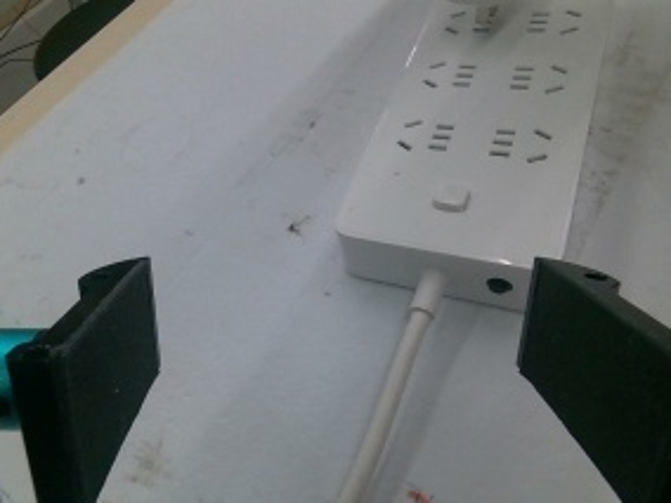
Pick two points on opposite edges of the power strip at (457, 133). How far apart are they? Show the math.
Physical size ≈ 8.5 cm
Edge pixels: (381, 117), (580, 159)
Apparent size = √((580 - 381)² + (159 - 117)²) = 203 px
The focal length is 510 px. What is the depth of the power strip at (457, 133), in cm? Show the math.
Depth = focal length · physical size / apparent size = 510 · 8.5 / 203 = 21.4 cm
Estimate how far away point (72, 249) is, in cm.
29.0
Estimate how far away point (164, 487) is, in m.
0.198
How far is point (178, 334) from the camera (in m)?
0.237
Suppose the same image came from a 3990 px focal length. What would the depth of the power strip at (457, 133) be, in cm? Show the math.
Depth = focal length · physical size / apparent size = 3990 · 8.5 / 203 = 167.1 cm
